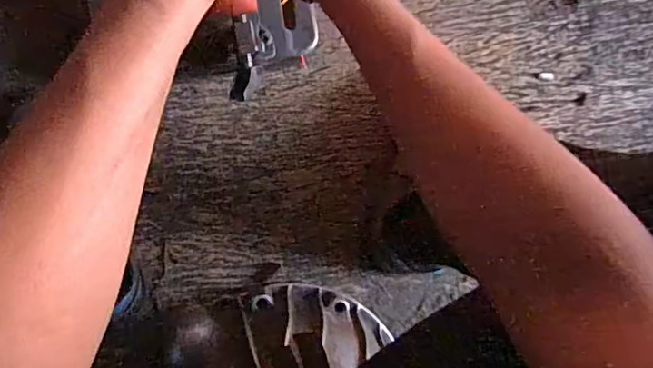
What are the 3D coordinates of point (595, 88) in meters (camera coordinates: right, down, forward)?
(0.365, -0.132, 0.756)

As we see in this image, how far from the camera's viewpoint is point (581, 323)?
294 mm

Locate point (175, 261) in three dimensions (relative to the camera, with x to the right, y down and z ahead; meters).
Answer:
(-0.188, 0.095, 0.671)

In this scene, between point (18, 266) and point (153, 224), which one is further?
point (153, 224)

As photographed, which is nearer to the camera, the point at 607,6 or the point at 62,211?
the point at 62,211

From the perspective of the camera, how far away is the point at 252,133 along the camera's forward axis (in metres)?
0.675

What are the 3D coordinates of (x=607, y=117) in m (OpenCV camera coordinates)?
(0.383, -0.093, 0.765)

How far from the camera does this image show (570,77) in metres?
0.750

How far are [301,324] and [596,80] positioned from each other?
0.514 m

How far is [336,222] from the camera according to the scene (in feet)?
2.342

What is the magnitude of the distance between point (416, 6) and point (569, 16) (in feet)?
0.706

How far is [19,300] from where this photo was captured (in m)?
0.195

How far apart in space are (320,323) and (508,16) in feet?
1.527

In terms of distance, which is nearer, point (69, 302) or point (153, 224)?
point (69, 302)

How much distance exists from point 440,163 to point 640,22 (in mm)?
592

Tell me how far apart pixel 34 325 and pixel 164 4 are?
0.456 feet

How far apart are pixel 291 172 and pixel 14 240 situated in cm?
50.5

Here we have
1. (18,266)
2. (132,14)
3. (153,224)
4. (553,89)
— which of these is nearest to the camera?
(18,266)

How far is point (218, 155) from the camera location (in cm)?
67.0

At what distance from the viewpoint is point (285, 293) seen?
0.689 m

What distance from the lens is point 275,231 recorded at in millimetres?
696

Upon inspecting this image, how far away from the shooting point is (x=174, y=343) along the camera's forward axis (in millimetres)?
649

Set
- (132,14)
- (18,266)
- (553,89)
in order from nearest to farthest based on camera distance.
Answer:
1. (18,266)
2. (132,14)
3. (553,89)
